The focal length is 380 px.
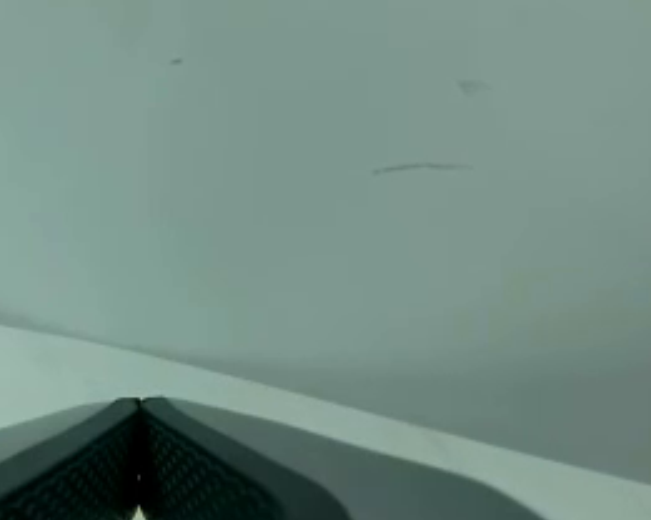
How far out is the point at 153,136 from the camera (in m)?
0.250

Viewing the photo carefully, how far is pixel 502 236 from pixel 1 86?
1.403 feet

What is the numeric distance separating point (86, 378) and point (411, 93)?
1.064 feet

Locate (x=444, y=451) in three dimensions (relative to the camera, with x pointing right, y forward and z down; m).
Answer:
(0.087, 0.264, 0.127)

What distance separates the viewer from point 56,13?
0.712ft

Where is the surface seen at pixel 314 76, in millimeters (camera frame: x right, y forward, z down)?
(-1, 236, -117)

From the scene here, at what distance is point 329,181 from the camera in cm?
25.6

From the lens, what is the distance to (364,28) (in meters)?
0.226

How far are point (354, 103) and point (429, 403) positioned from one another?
8.64 inches

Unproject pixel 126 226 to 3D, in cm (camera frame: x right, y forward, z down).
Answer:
(-15.6, 27.3, -2.6)

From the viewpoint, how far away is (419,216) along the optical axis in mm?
261

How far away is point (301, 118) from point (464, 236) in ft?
0.423

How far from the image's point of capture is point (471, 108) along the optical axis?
239 mm

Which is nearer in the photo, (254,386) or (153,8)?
(153,8)

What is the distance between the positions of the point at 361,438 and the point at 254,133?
0.724ft

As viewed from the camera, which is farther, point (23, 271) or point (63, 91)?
point (23, 271)

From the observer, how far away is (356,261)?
27.2 centimetres

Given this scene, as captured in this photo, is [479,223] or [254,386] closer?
[479,223]

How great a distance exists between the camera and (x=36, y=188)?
266 mm

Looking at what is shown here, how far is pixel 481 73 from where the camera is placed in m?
0.232

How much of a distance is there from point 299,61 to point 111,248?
210 mm
